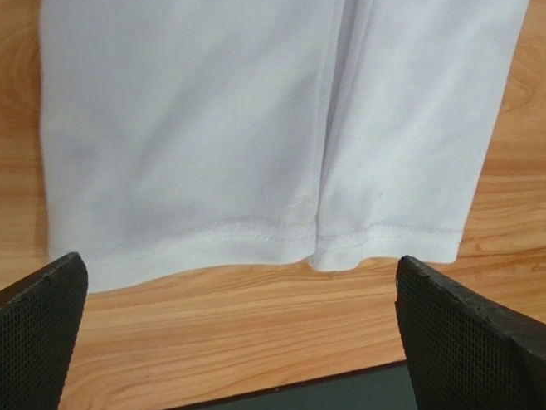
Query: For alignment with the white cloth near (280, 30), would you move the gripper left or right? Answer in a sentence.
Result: In this image, the white cloth near (280, 30) sits on the gripper's right.
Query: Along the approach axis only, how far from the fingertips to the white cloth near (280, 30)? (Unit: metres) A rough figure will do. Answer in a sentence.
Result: Looking down the gripper's axis, the fingertips are behind the white cloth near (280, 30) by 0.11 m.
